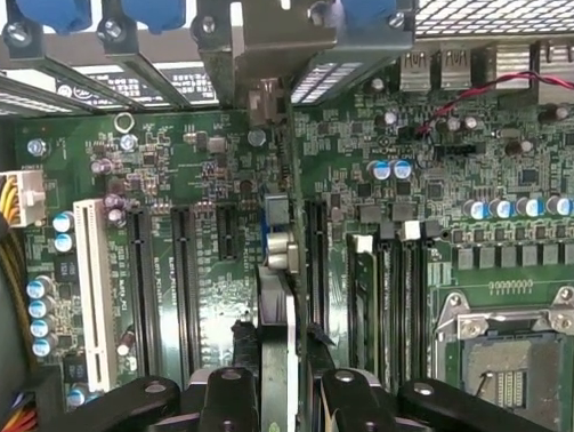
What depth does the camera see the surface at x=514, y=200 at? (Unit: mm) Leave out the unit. 221
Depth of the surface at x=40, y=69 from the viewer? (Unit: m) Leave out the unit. 0.103
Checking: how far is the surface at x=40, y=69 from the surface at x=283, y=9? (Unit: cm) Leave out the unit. 6.0
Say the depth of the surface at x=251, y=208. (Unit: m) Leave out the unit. 0.209
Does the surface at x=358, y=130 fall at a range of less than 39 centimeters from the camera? yes
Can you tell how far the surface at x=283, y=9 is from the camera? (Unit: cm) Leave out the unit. 9.5
